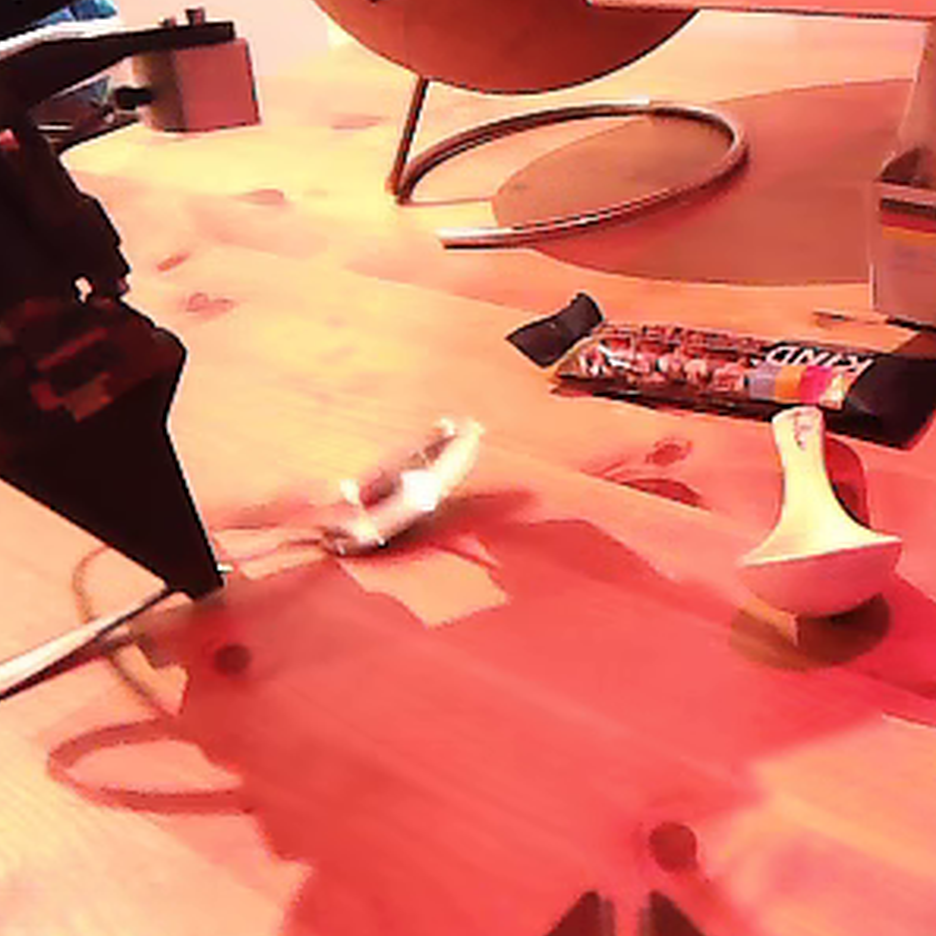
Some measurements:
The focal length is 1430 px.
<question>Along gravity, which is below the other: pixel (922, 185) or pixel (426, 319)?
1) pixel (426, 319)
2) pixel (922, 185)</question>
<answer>1</answer>
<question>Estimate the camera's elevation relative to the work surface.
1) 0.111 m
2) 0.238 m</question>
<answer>2</answer>
